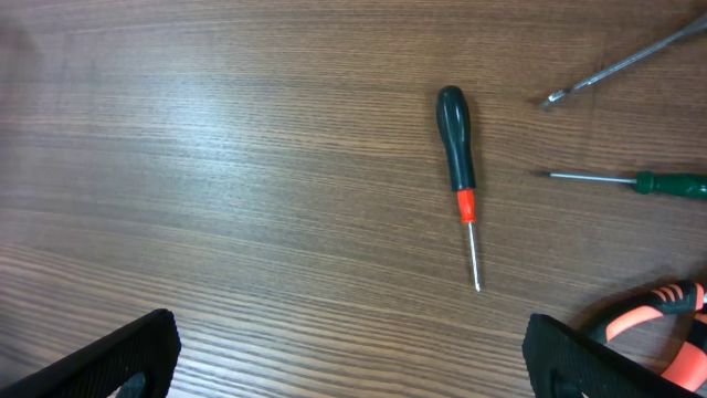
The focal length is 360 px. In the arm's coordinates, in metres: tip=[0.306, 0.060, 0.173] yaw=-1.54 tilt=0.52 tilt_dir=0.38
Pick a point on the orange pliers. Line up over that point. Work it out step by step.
Orange pliers: at (678, 297)
Where the gripper would land: (397, 256)
Error right in the picture: about 0.177 m
Error up in the picture: about -0.019 m
Picture right, in the arm's axes = (cos(yaw), sin(yaw)) = (cos(-1.54), sin(-1.54)) = (0.031, -1.000)
Picture up, in the arm's axes = (-sin(yaw), cos(yaw)) = (1.000, 0.031)
Move = error right * picture right + error up * picture up = 0.177 * (0.031, -1.000) + (-0.019) * (1.000, 0.031) = (-0.014, -0.178) m
Target = tip + move = (0.306, 0.060) + (-0.014, -0.178) = (0.292, -0.118) m
Distance to move = sqrt((-0.014)^2 + (-0.178)^2) = 0.179 m
Lined up to begin with (within 0.02 m)? 0.179 >= 0.02, so no
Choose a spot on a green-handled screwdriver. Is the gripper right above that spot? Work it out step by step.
Green-handled screwdriver: at (686, 186)
Where the gripper would land: (397, 256)
Error right in the picture: about 0.184 m
Error up in the picture: about 0.051 m
Picture right, in the arm's axes = (cos(yaw), sin(yaw)) = (cos(-1.54), sin(-1.54)) = (0.031, -1.000)
Picture up, in the arm's axes = (-sin(yaw), cos(yaw)) = (1.000, 0.031)
Move = error right * picture right + error up * picture up = 0.184 * (0.031, -1.000) + 0.051 * (1.000, 0.031) = (0.057, -0.182) m
Target = tip + move = (0.306, 0.060) + (0.057, -0.182) = (0.363, -0.122) m
Distance to move = sqrt(0.057^2 + (-0.182)^2) = 0.191 m
Lined up (within 0.02 m)? 0.191 >= 0.02, so no
